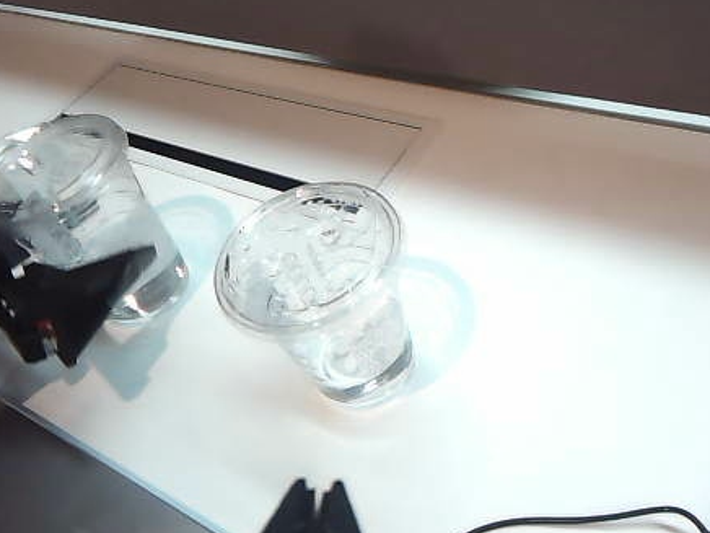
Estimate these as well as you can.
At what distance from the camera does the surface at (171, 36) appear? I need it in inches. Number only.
30.8

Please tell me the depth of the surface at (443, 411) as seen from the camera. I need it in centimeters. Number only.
40.8

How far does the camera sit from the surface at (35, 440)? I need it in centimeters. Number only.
45.5

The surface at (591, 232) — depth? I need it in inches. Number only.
17.9

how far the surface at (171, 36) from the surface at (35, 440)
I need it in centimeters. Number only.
47.5

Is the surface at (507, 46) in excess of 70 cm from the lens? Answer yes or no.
No.

